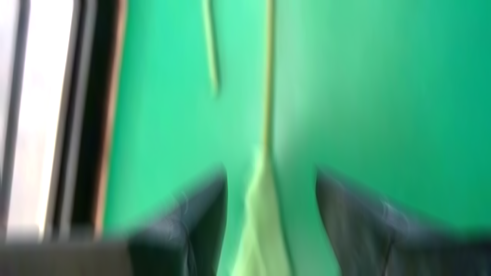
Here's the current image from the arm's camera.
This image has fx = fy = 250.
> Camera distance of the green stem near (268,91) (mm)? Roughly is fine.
Depth: 145 mm.
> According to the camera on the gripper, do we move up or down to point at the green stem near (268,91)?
Up, toward the green stem near (268,91).
